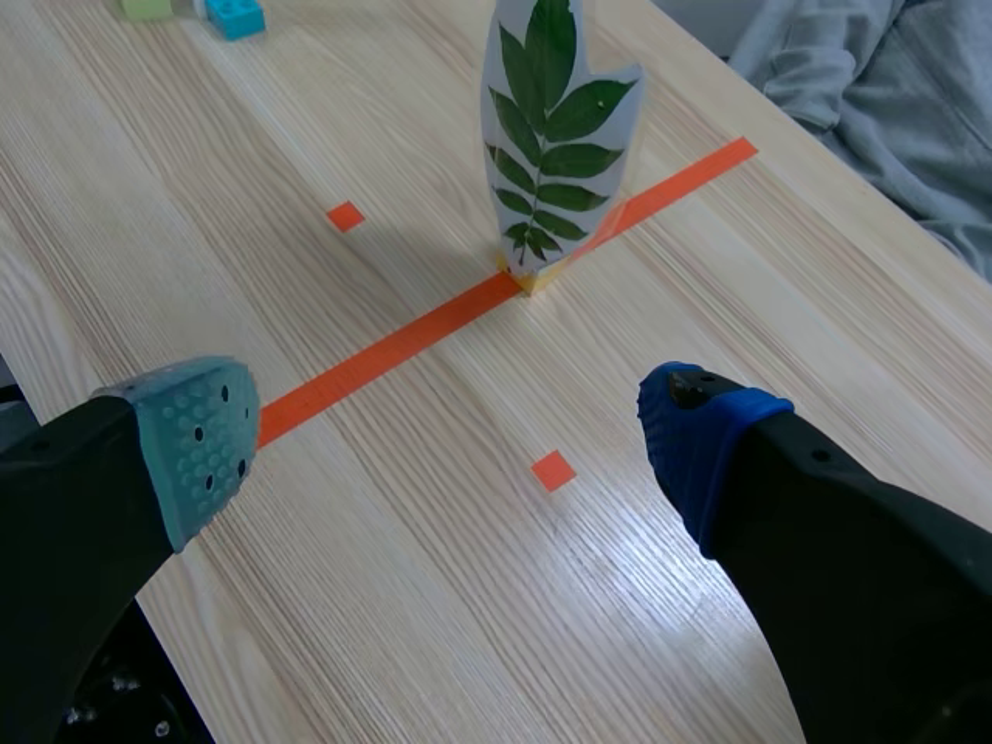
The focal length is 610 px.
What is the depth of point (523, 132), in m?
0.305
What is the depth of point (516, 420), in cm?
36.0
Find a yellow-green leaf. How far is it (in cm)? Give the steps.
Pixel: (583, 112)
Edge pixels: (572, 92), (603, 122)
Apparent size = √((603 - 572)² + (122 - 92)²) = 43 px
Real size ≈ 1.9 cm
Distance = focal length × real size / apparent size = 610 × 1.9 / 43 = 27.0 cm
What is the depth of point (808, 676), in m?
0.082
